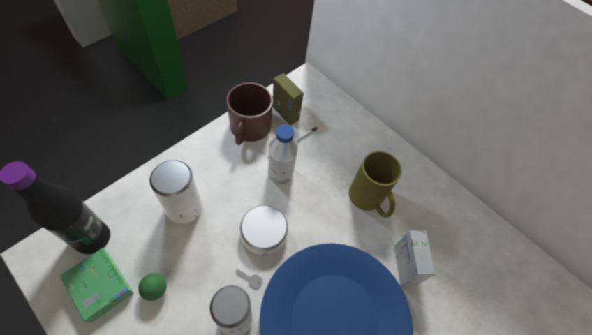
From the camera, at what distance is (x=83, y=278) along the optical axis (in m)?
0.555

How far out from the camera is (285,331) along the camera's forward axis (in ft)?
1.839

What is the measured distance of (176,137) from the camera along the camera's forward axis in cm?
165.3

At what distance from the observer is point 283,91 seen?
72.0 cm

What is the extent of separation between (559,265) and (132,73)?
1899mm

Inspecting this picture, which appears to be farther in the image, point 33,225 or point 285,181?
point 33,225

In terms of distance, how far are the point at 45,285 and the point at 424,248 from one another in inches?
24.30

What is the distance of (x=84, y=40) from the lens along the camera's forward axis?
73.24 inches

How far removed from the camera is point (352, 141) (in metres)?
0.773

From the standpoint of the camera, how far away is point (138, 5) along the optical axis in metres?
1.304

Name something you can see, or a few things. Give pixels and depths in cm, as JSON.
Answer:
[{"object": "key", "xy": [250, 279], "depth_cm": 60.1}, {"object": "mug", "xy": [249, 105], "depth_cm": 77.9}, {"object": "can", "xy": [264, 229], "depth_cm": 61.5}, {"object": "box", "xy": [287, 98], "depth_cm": 72.2}]

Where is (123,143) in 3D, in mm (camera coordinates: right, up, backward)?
(-789, 110, -1609)

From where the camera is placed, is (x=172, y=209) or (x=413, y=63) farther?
(x=413, y=63)

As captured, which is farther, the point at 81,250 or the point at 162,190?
the point at 81,250

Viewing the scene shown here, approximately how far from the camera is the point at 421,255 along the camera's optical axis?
56.8 cm

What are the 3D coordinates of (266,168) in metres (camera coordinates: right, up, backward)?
(-0.060, -0.002, -0.718)

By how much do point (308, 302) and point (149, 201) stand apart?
34.4cm
